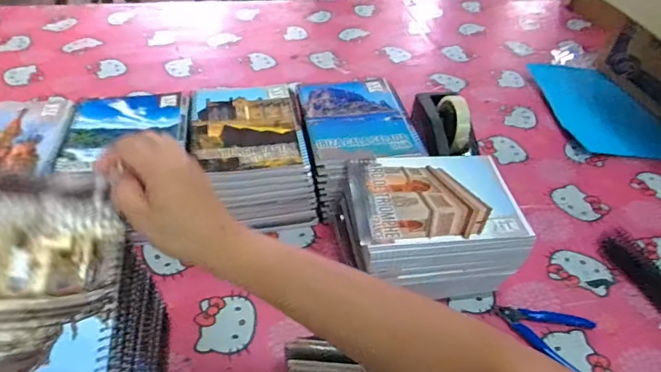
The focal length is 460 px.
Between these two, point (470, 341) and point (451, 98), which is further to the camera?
point (451, 98)

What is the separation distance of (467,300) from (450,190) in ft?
0.494

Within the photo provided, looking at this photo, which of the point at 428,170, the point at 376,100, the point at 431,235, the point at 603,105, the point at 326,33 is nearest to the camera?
the point at 431,235

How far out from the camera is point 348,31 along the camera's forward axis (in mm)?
1145

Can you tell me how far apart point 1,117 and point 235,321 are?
1.444 feet

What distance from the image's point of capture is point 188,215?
0.328m

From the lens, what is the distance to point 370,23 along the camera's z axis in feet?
3.966

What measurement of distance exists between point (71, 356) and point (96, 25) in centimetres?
105.6

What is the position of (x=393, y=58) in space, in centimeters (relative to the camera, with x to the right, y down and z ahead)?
(14.7, -29.4, 107.5)

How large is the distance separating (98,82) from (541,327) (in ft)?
3.002

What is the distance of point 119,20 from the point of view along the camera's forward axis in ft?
3.718

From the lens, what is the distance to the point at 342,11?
4.080ft

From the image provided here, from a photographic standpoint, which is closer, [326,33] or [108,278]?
[108,278]

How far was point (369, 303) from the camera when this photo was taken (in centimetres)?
33.5

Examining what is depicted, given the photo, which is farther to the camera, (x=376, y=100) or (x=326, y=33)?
(x=326, y=33)

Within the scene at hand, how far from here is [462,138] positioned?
2.328 ft

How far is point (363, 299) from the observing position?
336 mm

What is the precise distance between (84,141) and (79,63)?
1.588ft

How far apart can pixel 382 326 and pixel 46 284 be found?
231 millimetres

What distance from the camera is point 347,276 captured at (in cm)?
34.5

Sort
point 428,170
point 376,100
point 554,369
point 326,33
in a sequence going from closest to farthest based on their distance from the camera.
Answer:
point 554,369
point 428,170
point 376,100
point 326,33

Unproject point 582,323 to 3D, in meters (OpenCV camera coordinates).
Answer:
(0.319, 0.174, 0.577)

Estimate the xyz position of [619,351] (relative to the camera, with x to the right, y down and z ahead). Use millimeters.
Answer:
(355, 204, 560)
